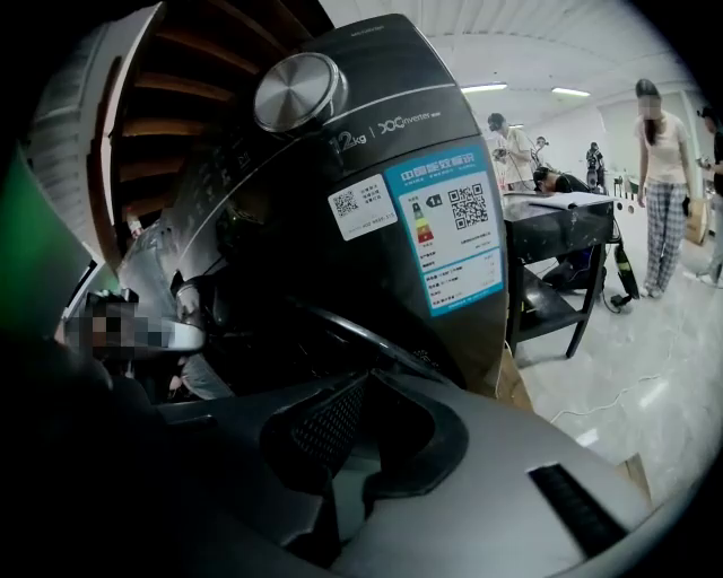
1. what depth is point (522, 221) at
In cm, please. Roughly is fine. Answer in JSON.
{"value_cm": 38}
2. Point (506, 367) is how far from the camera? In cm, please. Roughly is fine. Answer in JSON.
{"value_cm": 54}
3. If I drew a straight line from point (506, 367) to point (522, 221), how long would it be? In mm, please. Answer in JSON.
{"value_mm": 542}
